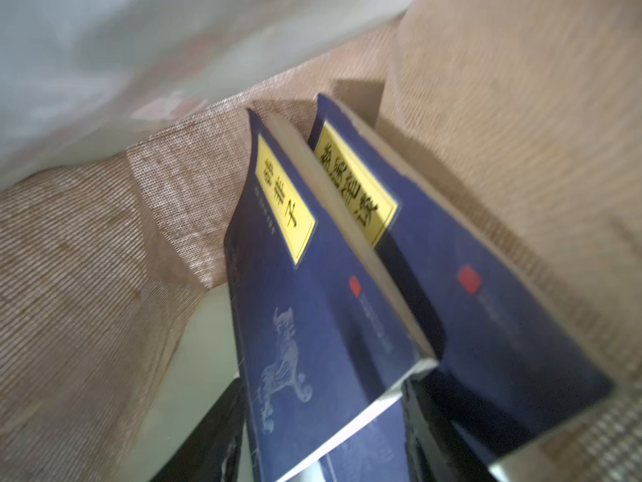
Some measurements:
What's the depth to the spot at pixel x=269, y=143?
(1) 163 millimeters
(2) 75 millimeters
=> 1
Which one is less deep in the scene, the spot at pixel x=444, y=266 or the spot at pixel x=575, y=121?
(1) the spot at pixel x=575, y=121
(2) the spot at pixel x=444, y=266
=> 1
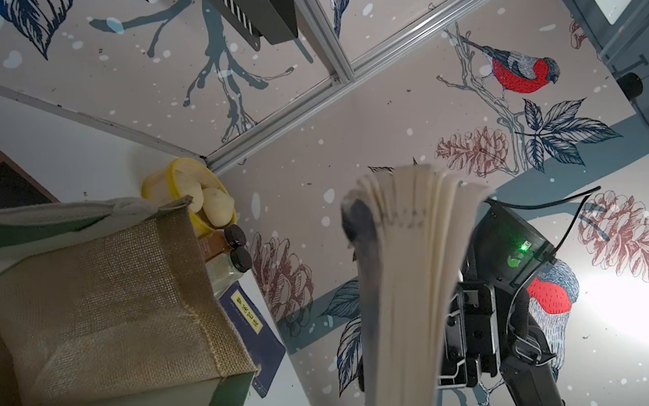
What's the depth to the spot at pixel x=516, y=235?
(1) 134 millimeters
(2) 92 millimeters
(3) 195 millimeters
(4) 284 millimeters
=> 4
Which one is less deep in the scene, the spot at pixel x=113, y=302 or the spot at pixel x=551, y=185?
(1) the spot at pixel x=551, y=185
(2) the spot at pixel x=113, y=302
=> 2
